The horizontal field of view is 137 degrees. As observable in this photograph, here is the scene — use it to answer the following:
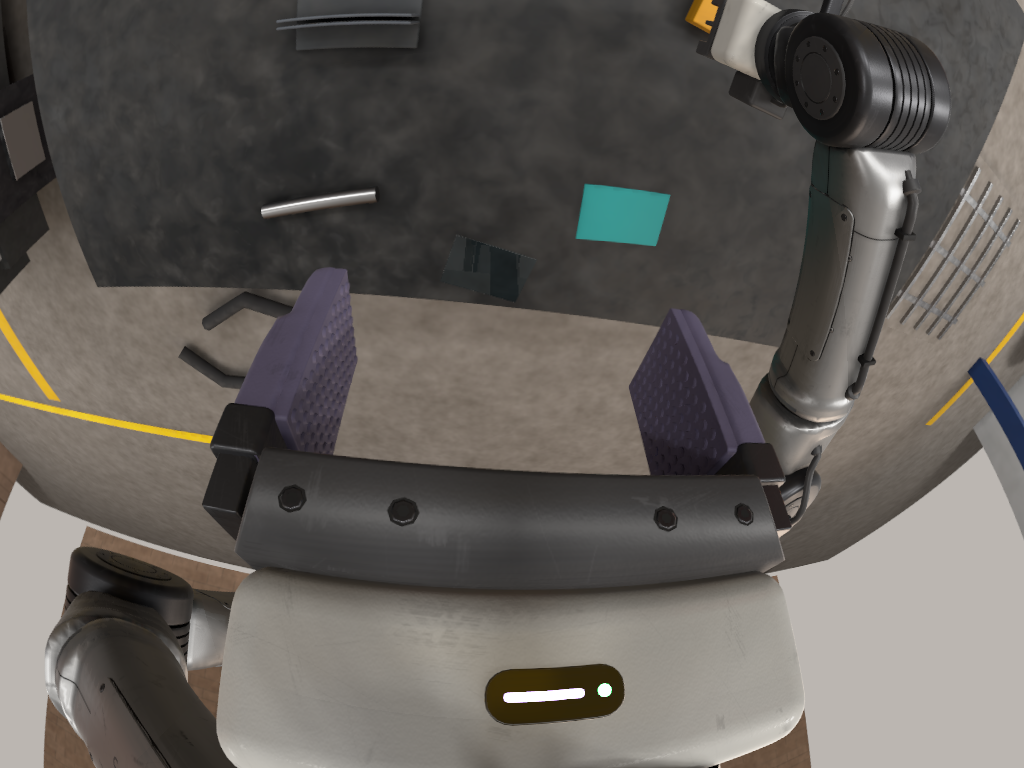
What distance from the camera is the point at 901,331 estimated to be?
69.19 inches

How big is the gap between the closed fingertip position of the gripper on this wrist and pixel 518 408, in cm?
204.9

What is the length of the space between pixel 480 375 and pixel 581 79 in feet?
5.51

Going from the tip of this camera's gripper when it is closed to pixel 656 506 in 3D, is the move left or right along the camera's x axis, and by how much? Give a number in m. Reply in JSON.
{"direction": "right", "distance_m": 0.027}

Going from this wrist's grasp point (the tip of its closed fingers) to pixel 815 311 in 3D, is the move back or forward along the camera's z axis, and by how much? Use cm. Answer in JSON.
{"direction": "forward", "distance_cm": 8.6}

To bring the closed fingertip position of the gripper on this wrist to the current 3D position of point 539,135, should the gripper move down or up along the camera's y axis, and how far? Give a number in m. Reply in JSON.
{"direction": "up", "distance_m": 0.232}

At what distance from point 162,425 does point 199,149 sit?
2.85m

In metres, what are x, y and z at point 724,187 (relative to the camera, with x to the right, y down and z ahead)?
(0.244, -0.225, 0.413)

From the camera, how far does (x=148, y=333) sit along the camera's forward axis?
5.384 ft

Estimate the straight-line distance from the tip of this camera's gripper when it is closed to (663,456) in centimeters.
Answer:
6.0

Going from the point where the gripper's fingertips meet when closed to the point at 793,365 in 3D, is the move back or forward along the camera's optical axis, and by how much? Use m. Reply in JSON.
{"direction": "forward", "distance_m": 0.124}

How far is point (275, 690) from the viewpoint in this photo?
3.9 centimetres

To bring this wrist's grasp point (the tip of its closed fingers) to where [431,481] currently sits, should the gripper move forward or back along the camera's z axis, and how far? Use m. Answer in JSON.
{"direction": "back", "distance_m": 0.065}

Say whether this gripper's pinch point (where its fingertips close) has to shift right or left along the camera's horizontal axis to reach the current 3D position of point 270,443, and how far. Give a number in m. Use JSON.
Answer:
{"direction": "left", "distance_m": 0.045}

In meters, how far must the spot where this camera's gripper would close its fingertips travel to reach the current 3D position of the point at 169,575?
0.30

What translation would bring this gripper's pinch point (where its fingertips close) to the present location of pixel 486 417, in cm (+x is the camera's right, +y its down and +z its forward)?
(-13.1, 19.1, 209.4)

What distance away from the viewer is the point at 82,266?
4.175ft

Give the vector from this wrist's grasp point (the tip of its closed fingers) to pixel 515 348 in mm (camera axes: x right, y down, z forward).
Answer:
(17, -139, 1723)

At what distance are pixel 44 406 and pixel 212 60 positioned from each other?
13.478ft

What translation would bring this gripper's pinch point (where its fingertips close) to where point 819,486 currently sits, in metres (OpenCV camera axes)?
(0.267, 0.104, 0.164)
